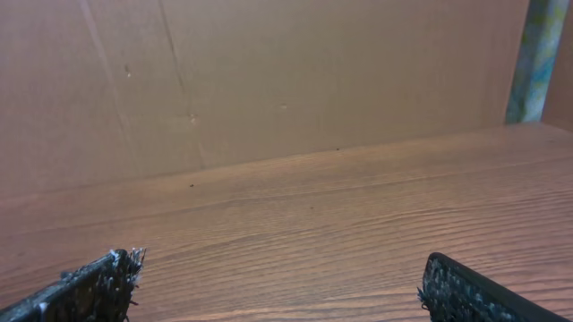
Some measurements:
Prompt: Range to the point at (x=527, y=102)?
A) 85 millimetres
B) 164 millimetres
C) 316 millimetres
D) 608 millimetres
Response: D

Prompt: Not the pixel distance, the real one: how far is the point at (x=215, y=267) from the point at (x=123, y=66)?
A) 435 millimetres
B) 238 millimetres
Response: A

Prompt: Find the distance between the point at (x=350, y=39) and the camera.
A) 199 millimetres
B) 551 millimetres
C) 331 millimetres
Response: B

